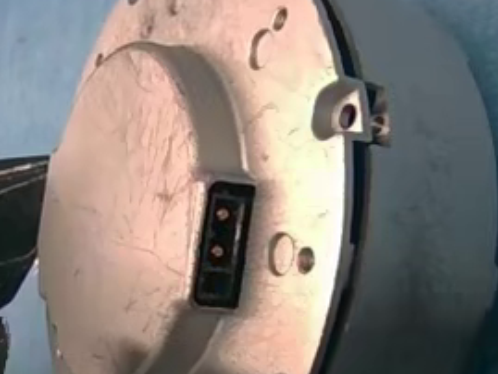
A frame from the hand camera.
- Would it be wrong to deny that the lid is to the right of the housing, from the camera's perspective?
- No
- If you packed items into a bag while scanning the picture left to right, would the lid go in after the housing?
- No
